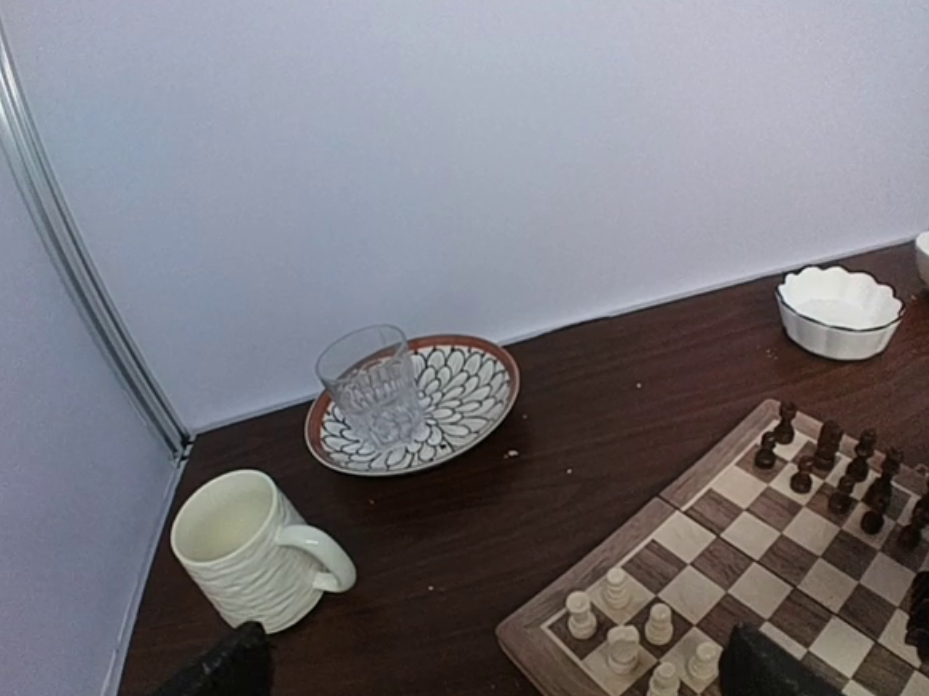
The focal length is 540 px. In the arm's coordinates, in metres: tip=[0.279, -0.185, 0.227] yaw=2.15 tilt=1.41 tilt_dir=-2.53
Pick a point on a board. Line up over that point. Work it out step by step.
Board: at (735, 550)
Spot straight below the gripper: below the picture
Gap right in the picture ~ 0.117 m
Gap up in the picture ~ 0.147 m
Picture right, in the arm's axes = (cos(yaw), sin(yaw)) = (cos(2.15), sin(2.15)) = (-0.547, 0.837)
Picture up, in the arm's axes = (-sin(yaw), cos(yaw)) = (-0.837, -0.547)
Move = gap right * picture right + gap up * picture up = 0.117 * (-0.547, 0.837) + 0.147 * (-0.837, -0.547) = (-0.187, 0.018) m
Target = tip + move = (0.279, -0.185) + (-0.187, 0.018) = (0.092, -0.167) m
Length of the move = sqrt((-0.187)**2 + 0.018**2) = 0.188 m
Lined up already (within 0.02 m)? 0.188 >= 0.02, so no
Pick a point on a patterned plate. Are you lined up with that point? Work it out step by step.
Patterned plate: at (469, 376)
Spot straight below the gripper: below the picture
Gap right in the picture ~ -0.065 m
Gap up in the picture ~ 0.403 m
Picture right, in the arm's axes = (cos(yaw), sin(yaw)) = (cos(2.15), sin(2.15)) = (-0.547, 0.837)
Picture up, in the arm's axes = (-sin(yaw), cos(yaw)) = (-0.837, -0.547)
Move = gap right * picture right + gap up * picture up = -0.065 * (-0.547, 0.837) + 0.403 * (-0.837, -0.547) = (-0.302, -0.275) m
Target = tip + move = (0.279, -0.185) + (-0.302, -0.275) = (-0.023, -0.460) m
Length of the move = sqrt((-0.302)**2 + (-0.275)**2) = 0.408 m
Lined up (within 0.02 m)? 0.408 >= 0.02, so no
